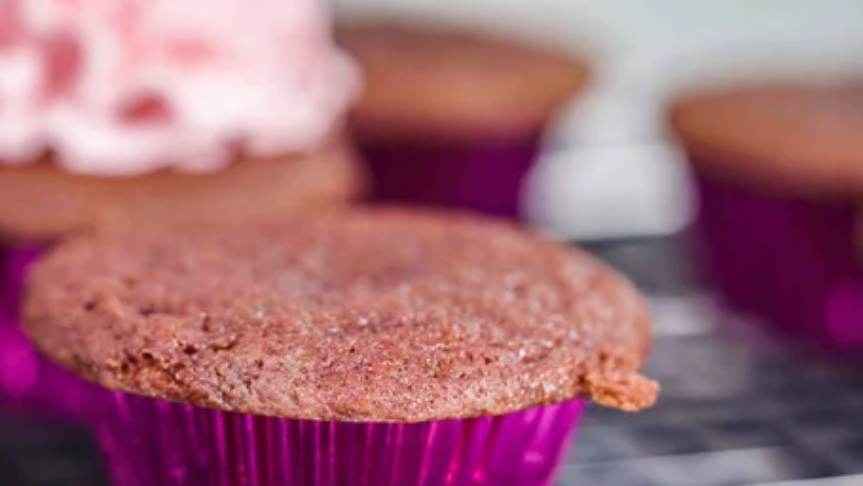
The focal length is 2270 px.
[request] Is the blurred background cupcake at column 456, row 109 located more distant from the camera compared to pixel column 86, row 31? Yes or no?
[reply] Yes.
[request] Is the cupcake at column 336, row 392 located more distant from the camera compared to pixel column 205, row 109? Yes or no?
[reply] No.
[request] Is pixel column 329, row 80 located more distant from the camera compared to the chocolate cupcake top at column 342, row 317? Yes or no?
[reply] Yes.
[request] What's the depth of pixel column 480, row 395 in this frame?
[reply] Around 29 centimeters.
